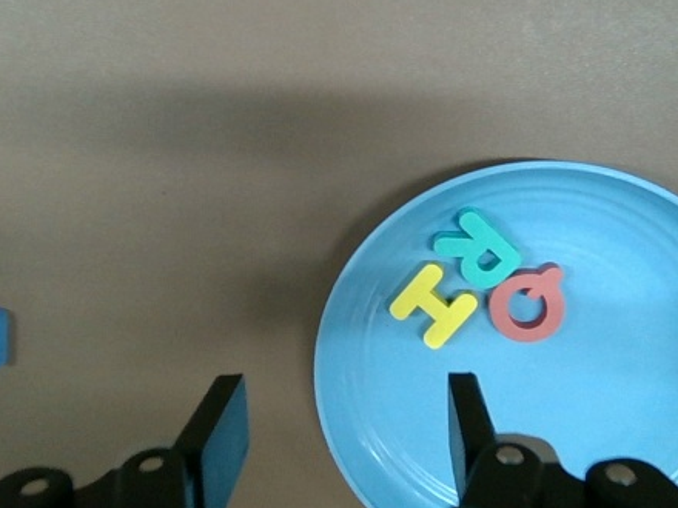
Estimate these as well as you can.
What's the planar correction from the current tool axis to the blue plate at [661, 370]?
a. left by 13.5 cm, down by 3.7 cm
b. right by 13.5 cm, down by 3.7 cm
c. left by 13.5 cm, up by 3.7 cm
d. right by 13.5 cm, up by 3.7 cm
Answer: b
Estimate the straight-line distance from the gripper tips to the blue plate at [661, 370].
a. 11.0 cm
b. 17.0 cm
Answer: b
